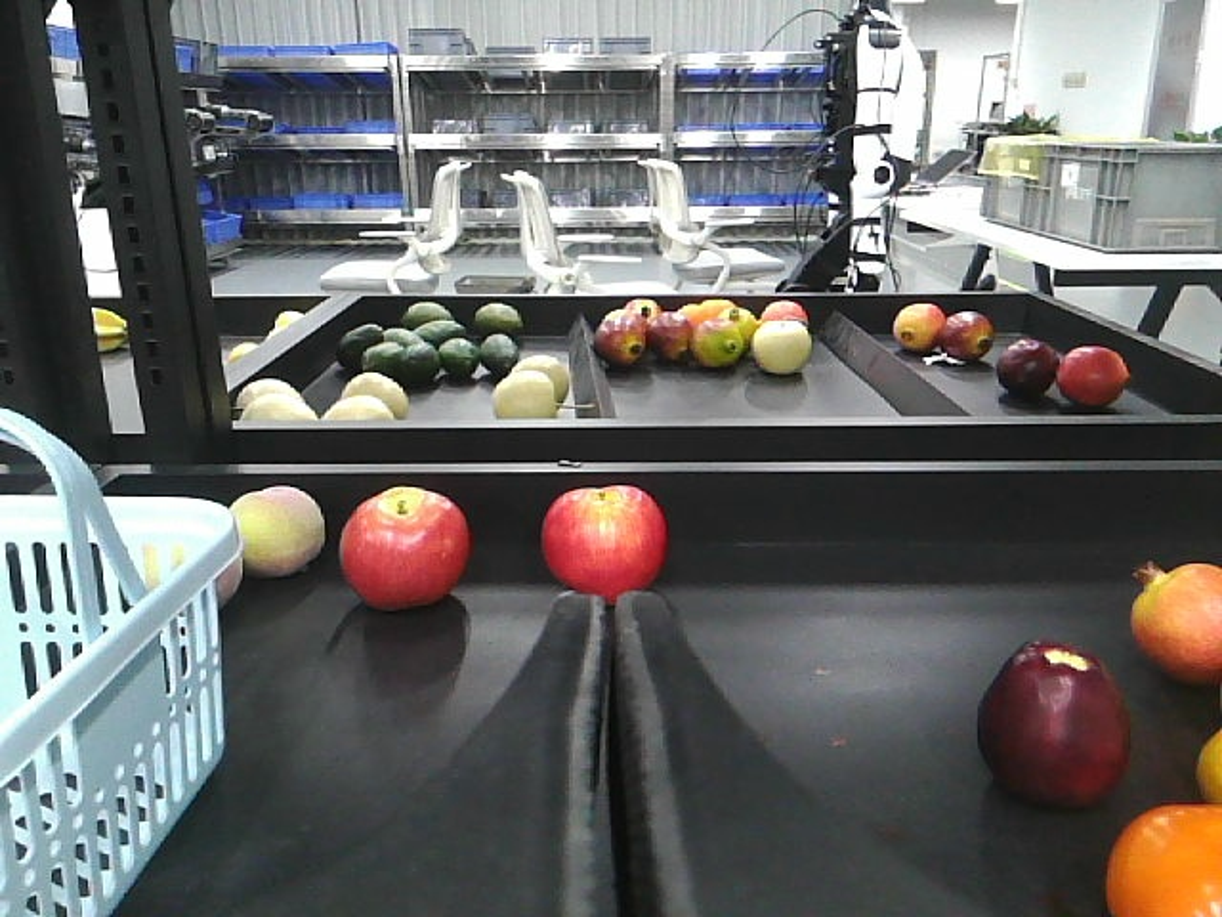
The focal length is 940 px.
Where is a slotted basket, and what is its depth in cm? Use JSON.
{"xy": [111, 711], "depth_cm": 43.2}
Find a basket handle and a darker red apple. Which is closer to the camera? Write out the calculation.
Basket handle: pixel (83, 505), depth ≈ 39.5 cm
Darker red apple: pixel (1054, 715), depth ≈ 49.6 cm
Comparison: 39.5 < 49.6
Answer: basket handle
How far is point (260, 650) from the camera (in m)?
0.687
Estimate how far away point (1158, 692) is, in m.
0.628
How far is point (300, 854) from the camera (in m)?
0.496
